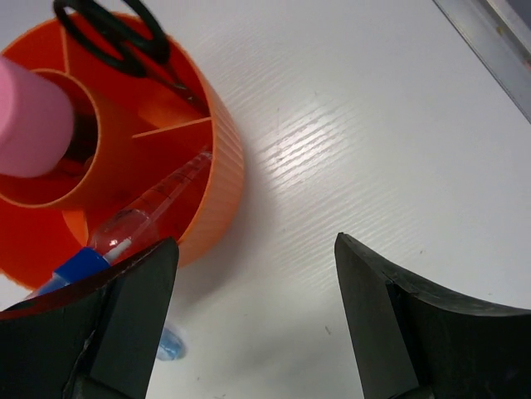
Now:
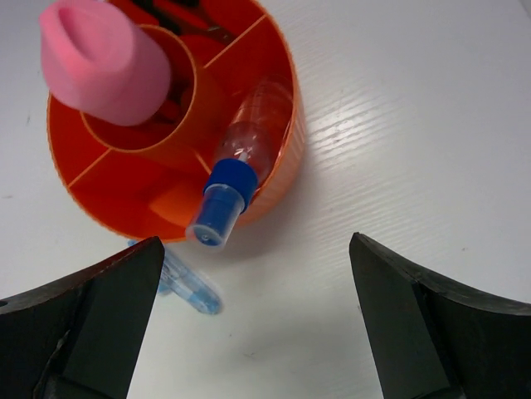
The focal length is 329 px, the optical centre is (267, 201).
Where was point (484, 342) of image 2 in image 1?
on the gripper
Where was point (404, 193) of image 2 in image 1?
[354, 203]
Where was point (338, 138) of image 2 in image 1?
[281, 156]
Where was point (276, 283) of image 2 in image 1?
[239, 315]
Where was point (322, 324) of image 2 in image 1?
[291, 351]
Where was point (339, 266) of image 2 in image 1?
[300, 287]
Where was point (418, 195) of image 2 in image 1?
[368, 203]
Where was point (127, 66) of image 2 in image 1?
[6, 116]
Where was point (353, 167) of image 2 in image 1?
[299, 184]
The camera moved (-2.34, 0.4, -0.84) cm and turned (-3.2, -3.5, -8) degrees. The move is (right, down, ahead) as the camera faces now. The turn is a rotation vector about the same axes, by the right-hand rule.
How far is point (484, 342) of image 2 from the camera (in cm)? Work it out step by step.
Match in image 1: it moves with the camera, so can't triangulate
Estimated depth ≈ 5.8 cm
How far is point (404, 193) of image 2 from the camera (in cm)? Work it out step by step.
Match in image 1: (354, 203)
Lens distortion: small
Without the rotation = (354, 203) rotated by (3.2, 3.5, 8) degrees = (376, 198)
Shift in x = 376 − 404 = -28 px
Pixels from centre = 376 − 267 = 109 px
Depth = (focal length × move right − pixels from centre × move ahead) ÷ shift = (329 × (-2.34) − 109 × (-0.84)) ÷ (-28) = (-769.86 − (-91.56)) ÷ (-28) = -678.3 ÷ (-28) = 24.2 cm
